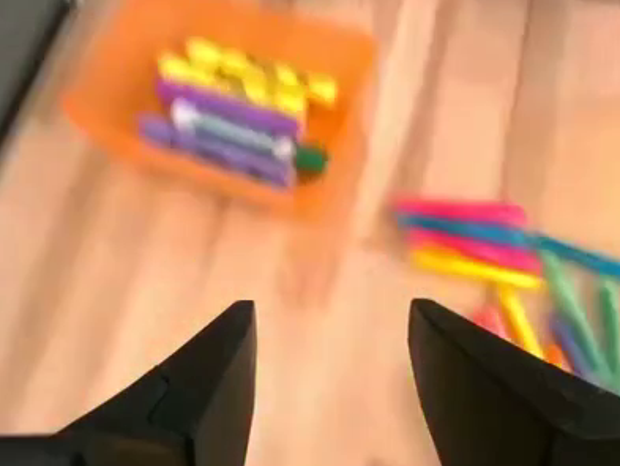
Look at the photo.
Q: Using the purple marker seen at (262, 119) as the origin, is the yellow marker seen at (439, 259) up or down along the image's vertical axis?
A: down
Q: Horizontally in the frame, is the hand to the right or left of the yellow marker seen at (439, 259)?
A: left
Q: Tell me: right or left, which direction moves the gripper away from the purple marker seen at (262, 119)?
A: right
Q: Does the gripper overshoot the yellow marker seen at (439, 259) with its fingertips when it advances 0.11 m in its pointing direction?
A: no
